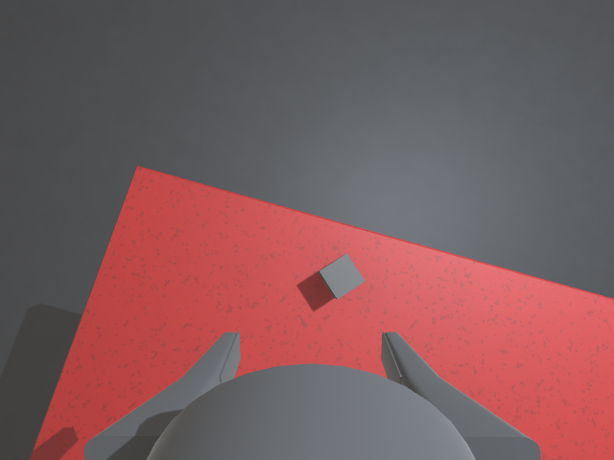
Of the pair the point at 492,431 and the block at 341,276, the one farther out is the block at 341,276.
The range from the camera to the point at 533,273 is 104.9cm.
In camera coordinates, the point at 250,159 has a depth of 106.9cm.
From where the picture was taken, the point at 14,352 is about 96.8cm away.
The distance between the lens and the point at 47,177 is 104.0cm.
